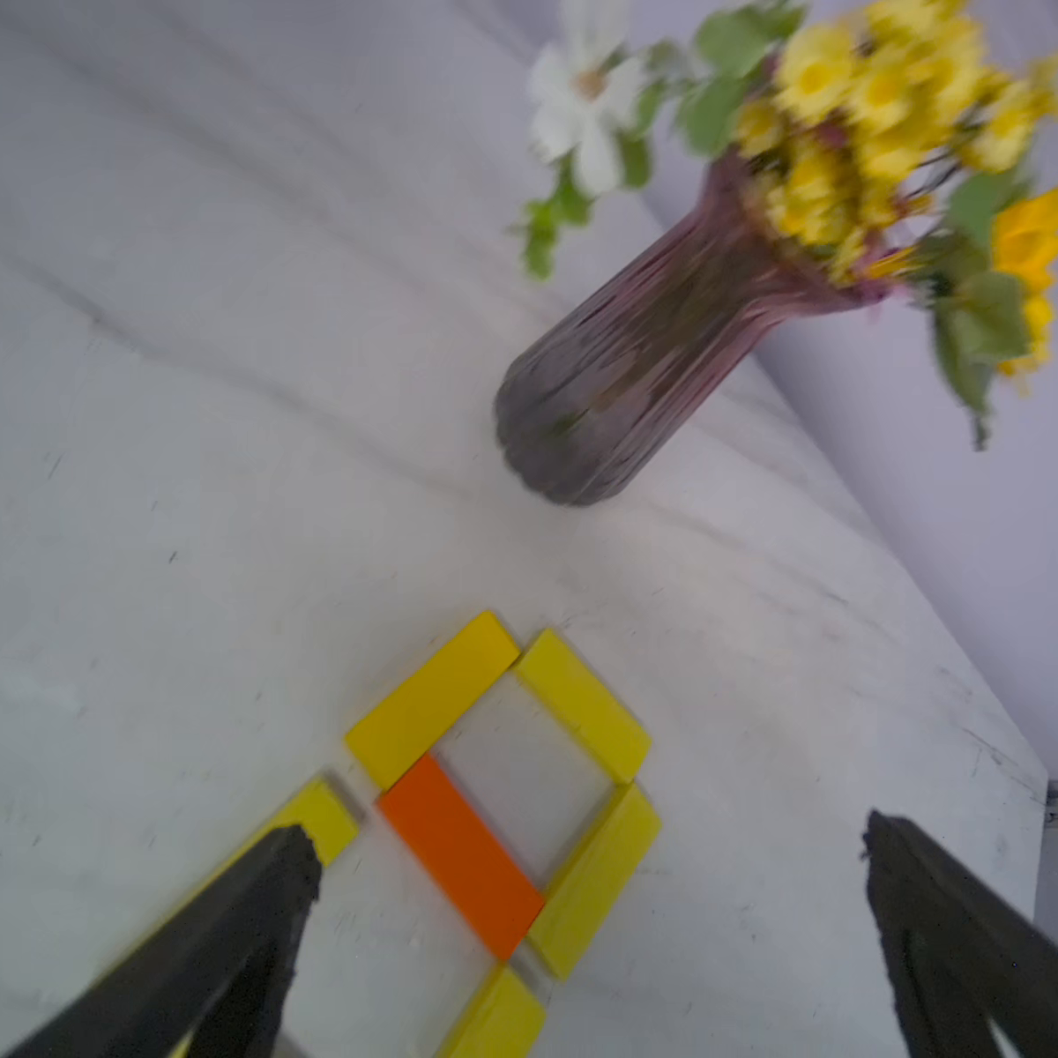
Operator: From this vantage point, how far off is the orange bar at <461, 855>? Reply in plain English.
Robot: The camera is separated from the orange bar at <461, 855> by 27.6 cm.
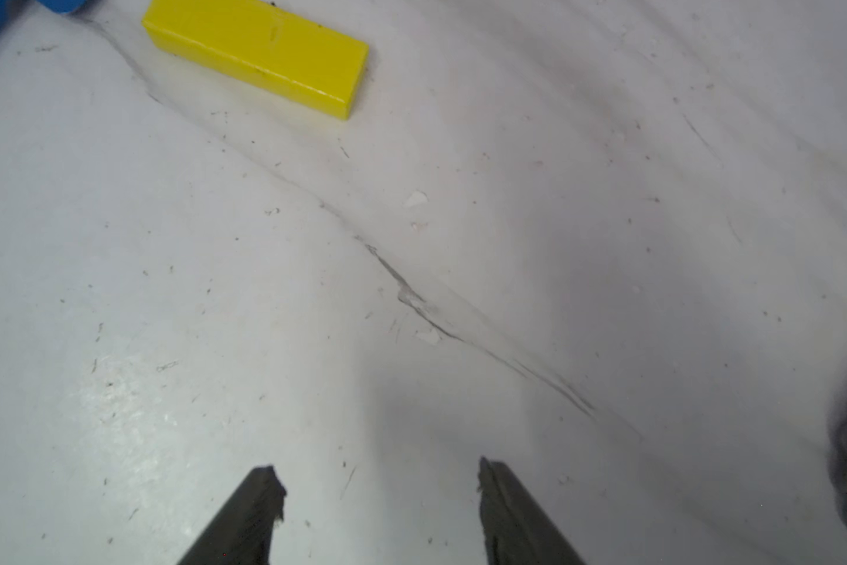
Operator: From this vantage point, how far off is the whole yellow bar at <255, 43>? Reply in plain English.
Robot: The camera is separated from the whole yellow bar at <255, 43> by 16.9 cm.
